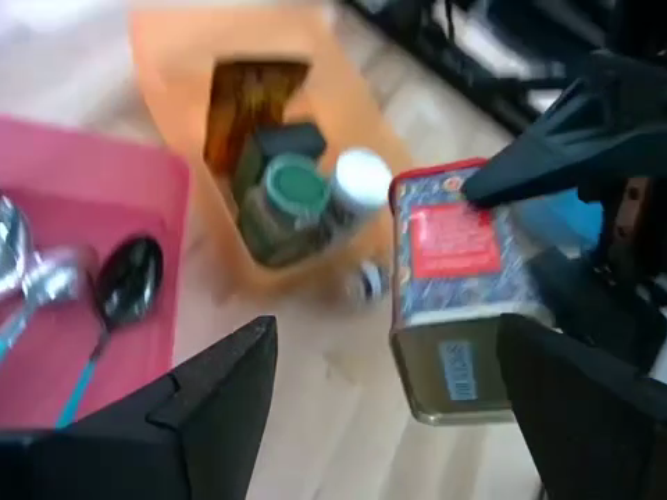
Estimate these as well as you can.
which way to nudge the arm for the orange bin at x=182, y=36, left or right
left

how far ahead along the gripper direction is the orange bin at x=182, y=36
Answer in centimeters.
~35.5cm

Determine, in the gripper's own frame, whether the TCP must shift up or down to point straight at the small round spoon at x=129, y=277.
down

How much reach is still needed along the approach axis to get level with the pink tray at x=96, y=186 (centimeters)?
~23.3cm

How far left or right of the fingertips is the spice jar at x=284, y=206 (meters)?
left: 0.051m

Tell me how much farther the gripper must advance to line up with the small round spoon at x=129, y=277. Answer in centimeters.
~18.5cm

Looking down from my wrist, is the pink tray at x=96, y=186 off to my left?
yes

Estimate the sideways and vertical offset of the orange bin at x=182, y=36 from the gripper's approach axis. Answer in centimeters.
left: 16.3cm, then up: 10.3cm

